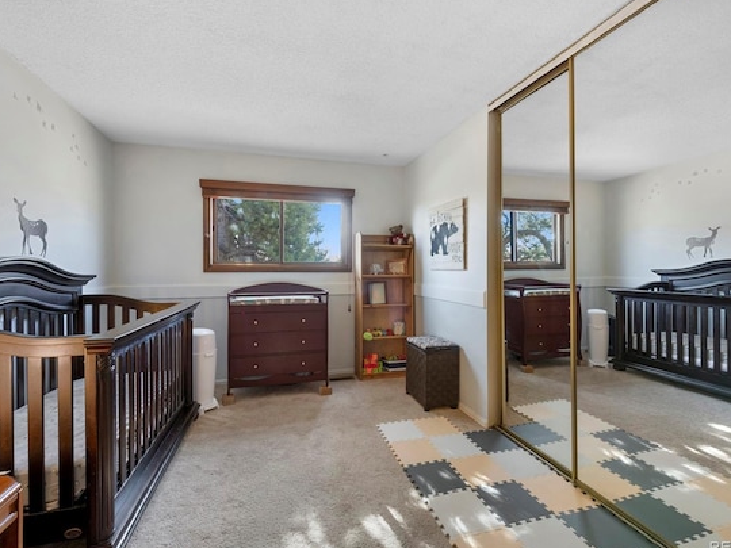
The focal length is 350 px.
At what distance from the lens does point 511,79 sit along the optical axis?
2300mm

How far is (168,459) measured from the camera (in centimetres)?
214

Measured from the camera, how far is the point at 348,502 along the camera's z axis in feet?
6.02

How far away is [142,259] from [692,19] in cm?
422

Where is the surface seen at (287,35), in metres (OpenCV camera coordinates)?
(-0.41, -1.26, 1.86)

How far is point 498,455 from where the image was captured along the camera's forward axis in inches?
90.4

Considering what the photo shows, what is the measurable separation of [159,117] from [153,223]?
3.73 ft

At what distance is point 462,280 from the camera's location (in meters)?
3.05

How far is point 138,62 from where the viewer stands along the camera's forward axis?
6.85 ft

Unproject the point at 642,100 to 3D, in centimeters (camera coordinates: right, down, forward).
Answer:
(135, -85, 173)

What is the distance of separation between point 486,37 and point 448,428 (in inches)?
101

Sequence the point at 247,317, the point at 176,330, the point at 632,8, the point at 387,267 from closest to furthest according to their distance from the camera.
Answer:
1. the point at 632,8
2. the point at 176,330
3. the point at 247,317
4. the point at 387,267

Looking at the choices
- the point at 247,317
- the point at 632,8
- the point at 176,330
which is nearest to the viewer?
the point at 632,8

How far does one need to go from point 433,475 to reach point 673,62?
7.72 feet

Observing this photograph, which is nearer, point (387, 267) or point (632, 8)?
point (632, 8)

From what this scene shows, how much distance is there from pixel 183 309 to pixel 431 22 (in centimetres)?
233

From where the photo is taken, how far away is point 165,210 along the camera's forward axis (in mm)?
3571

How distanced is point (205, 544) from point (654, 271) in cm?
242

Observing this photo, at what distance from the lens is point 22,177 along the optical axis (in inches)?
85.3

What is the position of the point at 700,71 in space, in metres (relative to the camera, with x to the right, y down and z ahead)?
(1.35, -0.82, 1.43)

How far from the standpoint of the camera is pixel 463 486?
77.2 inches

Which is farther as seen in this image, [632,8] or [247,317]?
[247,317]
